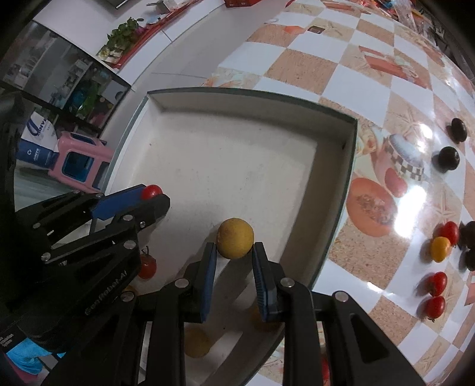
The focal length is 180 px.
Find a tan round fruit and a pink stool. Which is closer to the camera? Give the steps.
Tan round fruit: pixel (234, 237), depth ~ 11.0 cm
Pink stool: pixel (83, 160), depth ~ 96.4 cm
Compare the depths: 11.0 < 96.4
Answer: tan round fruit
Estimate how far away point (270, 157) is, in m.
0.140
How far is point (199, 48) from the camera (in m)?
1.011
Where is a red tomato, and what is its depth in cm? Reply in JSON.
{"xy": [150, 191], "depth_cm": 14.6}
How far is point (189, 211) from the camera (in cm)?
15.4
